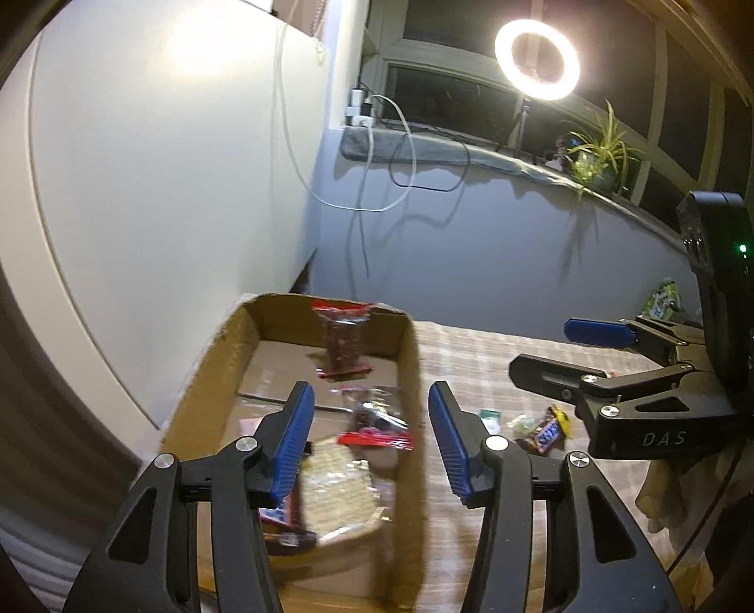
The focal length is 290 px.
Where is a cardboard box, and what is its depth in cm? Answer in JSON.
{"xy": [413, 423], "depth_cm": 20.4}
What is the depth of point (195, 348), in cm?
28.1
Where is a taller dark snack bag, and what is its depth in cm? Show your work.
Location: (344, 338)
Opposite edges: (341, 306), (341, 375)
Size in pixels = 375 - 306 = 69 px
Actual size ≈ 6.6 cm
Distance = focal length × actual size / size in pixels = 290 × 6.6 / 69 = 27.7 cm
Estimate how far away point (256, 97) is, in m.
0.272
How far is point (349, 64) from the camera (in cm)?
56.3
